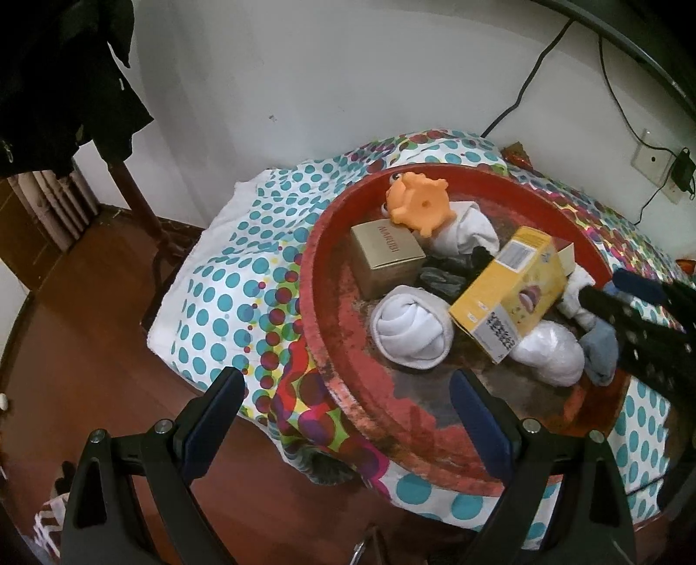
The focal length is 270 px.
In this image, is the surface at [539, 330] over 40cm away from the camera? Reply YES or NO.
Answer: NO
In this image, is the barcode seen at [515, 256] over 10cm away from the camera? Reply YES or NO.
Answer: YES
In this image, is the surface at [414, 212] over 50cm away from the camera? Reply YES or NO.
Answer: NO
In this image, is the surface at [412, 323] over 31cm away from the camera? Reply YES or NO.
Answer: NO
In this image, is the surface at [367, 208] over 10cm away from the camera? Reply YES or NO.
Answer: YES
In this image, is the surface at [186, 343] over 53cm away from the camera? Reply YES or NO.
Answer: NO
